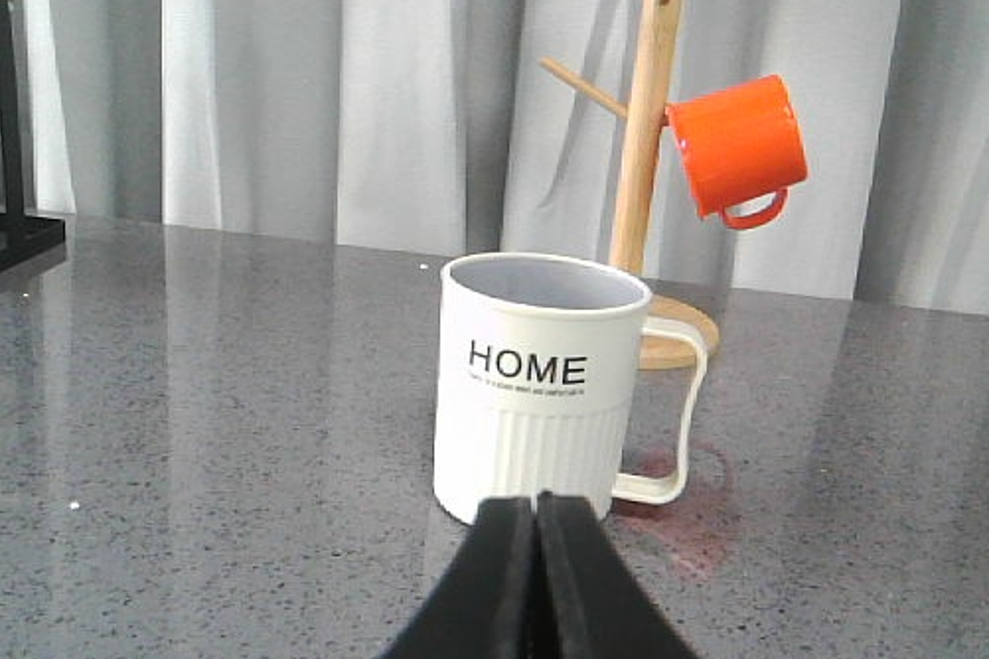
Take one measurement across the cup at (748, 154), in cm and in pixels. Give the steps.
Real size ~ 6.7 cm
Opposite edges: (688, 173), (799, 138)
Size in pixels = sqrt((799 - 688)**2 + (173 - 138)**2) = 116 px
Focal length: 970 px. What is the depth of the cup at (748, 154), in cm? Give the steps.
Depth = focal length * real size / size in pixels = 970 * 6.7 / 116 = 56.0 cm
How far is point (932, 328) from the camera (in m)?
0.716
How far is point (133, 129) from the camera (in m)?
0.786
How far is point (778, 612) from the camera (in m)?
0.352
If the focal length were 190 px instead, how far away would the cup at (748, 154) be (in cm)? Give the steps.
Depth = focal length * real size / size in pixels = 190 * 6.7 / 116 = 11.0 cm
